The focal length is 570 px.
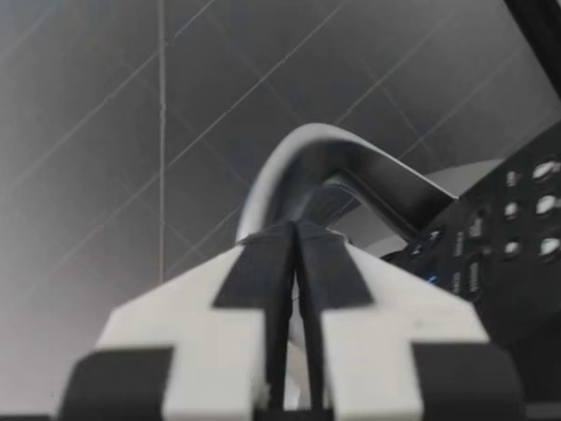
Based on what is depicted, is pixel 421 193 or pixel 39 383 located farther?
pixel 39 383

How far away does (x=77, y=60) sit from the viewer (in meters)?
0.299

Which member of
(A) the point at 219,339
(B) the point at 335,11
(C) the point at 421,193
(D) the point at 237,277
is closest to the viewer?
(A) the point at 219,339

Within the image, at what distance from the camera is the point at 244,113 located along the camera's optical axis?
0.328 m

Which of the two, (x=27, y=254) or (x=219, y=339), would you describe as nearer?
(x=219, y=339)

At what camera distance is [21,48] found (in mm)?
292

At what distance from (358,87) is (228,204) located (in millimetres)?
105

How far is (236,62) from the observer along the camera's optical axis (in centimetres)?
31.6

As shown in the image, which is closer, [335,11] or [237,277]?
[237,277]

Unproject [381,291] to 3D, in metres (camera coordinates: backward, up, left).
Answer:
(-0.075, -0.011, -0.013)

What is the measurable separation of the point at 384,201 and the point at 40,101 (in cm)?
18.9

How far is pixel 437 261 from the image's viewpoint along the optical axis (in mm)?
197

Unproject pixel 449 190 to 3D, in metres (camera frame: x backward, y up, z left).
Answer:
(-0.283, 0.010, -0.084)

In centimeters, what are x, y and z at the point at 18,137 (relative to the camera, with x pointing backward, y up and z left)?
(-30.8, 3.9, 13.9)

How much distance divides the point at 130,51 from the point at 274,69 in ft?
0.256

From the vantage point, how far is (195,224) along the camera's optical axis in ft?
1.136

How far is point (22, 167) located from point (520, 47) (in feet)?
0.995

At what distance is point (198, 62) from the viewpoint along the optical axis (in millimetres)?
312

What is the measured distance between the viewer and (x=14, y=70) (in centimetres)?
29.5

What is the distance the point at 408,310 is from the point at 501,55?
0.327 metres

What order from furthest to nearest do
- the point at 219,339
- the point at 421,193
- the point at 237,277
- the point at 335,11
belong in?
the point at 335,11 → the point at 421,193 → the point at 237,277 → the point at 219,339

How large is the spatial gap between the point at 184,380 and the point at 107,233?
11.67 inches

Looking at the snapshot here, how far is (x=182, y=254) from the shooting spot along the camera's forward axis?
1.154 ft
